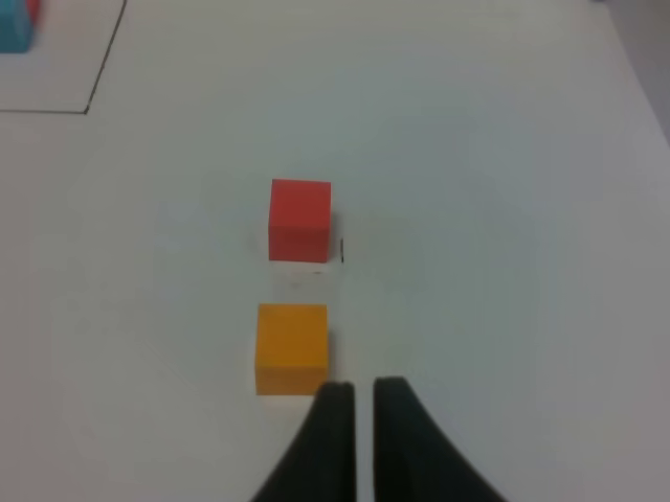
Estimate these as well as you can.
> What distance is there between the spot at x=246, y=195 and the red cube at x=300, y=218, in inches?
3.0 in
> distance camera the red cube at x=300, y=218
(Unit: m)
0.411 m
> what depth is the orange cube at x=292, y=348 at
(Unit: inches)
13.9 in
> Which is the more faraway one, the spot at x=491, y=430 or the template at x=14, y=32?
the template at x=14, y=32
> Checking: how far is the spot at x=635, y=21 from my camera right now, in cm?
66.0 cm
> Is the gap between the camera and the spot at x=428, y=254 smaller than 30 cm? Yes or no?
no
